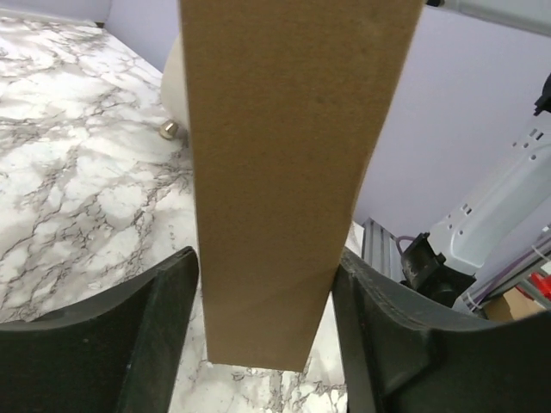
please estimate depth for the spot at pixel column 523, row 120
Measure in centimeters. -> 60.4
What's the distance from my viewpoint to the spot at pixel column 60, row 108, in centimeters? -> 43.8
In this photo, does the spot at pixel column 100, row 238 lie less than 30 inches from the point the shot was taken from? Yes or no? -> yes
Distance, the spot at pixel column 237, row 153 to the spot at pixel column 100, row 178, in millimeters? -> 359
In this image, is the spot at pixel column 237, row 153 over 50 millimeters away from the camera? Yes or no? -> yes
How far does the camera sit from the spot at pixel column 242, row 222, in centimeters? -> 10.7
